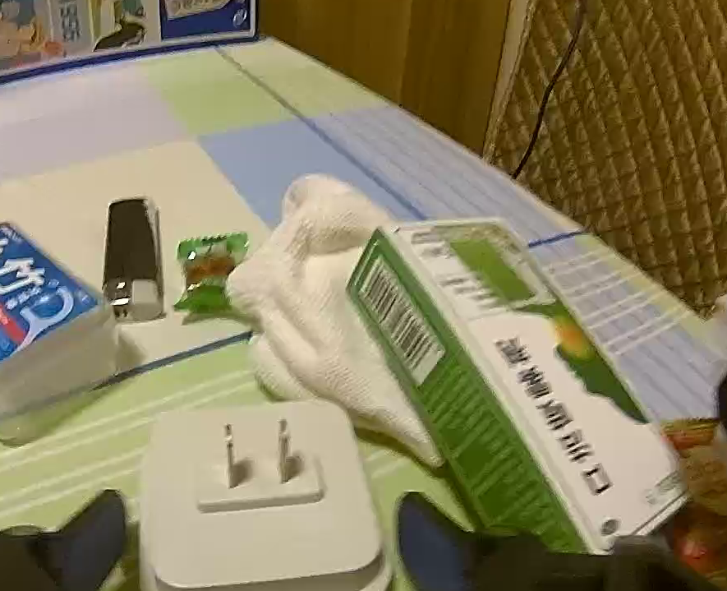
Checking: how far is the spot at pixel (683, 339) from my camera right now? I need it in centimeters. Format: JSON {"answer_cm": 27}
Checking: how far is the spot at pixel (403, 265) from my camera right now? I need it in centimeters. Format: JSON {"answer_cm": 18}
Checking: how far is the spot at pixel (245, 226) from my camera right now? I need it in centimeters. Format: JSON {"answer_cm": 29}
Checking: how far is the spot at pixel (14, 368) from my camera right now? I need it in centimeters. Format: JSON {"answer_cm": 17}
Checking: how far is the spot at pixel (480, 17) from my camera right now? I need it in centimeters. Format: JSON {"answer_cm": 83}
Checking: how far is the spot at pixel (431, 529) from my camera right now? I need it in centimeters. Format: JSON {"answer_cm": 12}
